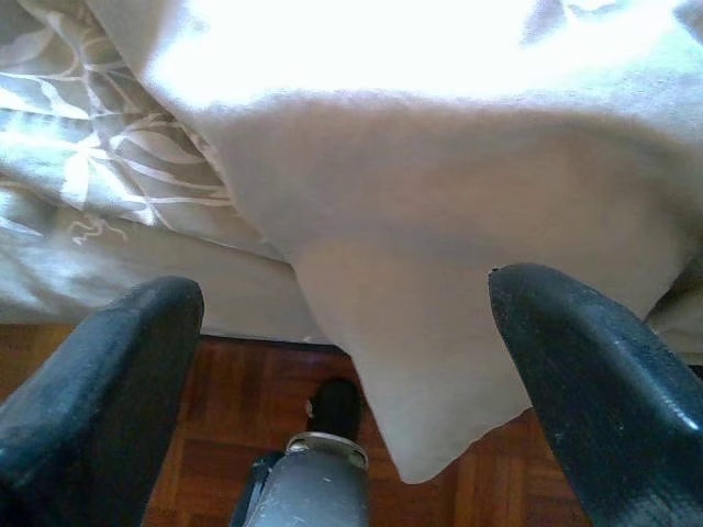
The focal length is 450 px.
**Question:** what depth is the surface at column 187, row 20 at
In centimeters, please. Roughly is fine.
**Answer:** approx. 13 centimeters

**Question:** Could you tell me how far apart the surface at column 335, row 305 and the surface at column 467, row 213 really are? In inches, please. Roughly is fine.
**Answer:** approx. 3 inches

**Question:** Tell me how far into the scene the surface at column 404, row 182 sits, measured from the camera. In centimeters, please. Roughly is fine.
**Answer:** approx. 13 centimeters

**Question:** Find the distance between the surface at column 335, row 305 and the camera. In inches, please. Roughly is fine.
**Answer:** approx. 7 inches

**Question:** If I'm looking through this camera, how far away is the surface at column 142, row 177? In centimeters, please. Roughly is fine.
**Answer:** approx. 21 centimeters

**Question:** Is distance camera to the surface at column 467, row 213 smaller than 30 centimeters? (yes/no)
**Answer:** yes

